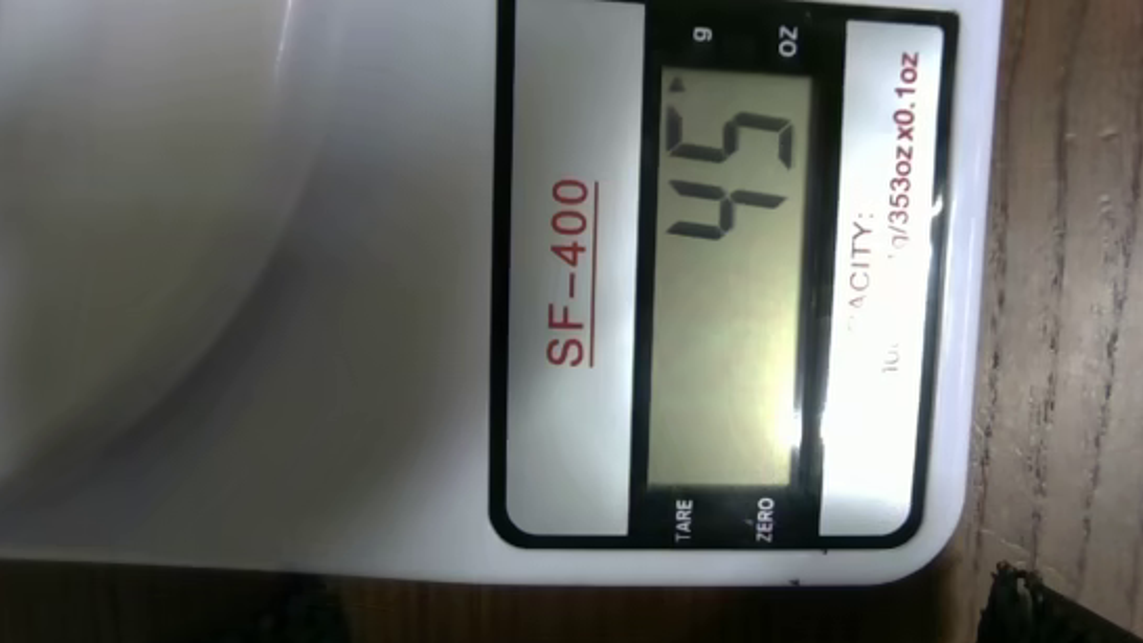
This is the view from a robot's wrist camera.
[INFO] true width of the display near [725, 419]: 0.019 meters
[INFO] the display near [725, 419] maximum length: 0.052 meters
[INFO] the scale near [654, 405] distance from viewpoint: 0.088 meters
